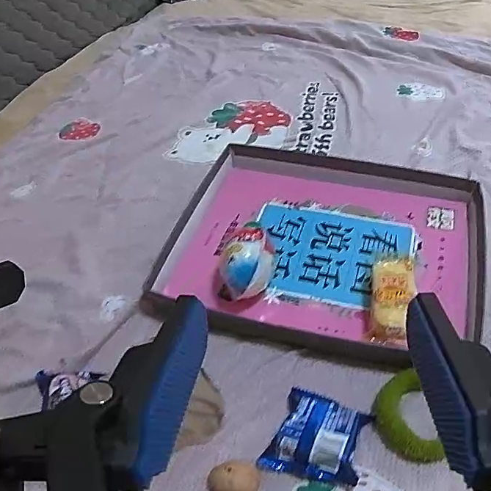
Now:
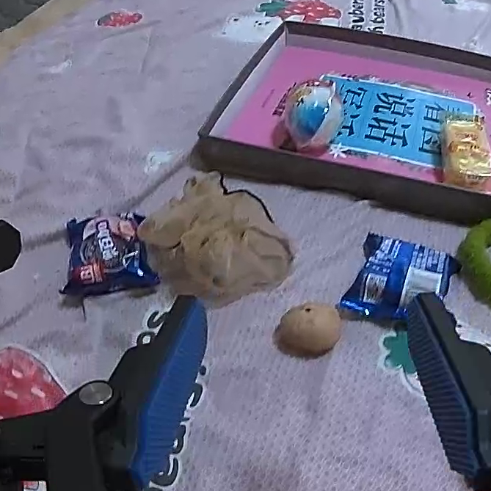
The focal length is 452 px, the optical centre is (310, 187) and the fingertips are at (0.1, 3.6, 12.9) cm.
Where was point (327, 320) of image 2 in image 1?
[244, 479]
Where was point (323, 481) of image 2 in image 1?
out of view
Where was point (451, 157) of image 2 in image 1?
[376, 304]
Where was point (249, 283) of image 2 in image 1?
[184, 441]
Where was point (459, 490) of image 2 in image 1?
out of view
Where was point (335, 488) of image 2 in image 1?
out of view
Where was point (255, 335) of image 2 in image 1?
[190, 483]
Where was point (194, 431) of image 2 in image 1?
out of view
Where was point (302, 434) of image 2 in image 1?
out of view
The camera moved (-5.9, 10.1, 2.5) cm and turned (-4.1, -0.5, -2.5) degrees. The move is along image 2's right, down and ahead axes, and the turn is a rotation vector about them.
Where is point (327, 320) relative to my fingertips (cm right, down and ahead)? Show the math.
Same point in image 1: (244, 479)
Lens distortion: too large to triangulate
Depth by eye ≈ 24.4 cm
Right of the camera ≈ 1.0 cm
Down from the camera ≈ 7.5 cm
From the fingertips = (right, down, depth) − fingertips = (1.0, 7.5, 24.4) − (0.1, 3.6, 12.9) = (0.9, 3.9, 11.5) cm
If I closed now, would that point be between the fingertips? no
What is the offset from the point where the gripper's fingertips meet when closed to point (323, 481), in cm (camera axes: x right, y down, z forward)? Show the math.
Same point in image 1: out of view, so can't triangulate
Depth by eye ≈ 18.7 cm
Right of the camera ≈ 0.6 cm
Down from the camera ≈ 14.4 cm
From the fingertips = (right, down, depth) − fingertips = (0.6, 14.4, 18.7) − (0.1, 3.6, 12.9) = (0.5, 10.8, 5.8) cm
If I closed now, would that point be between the fingertips? no
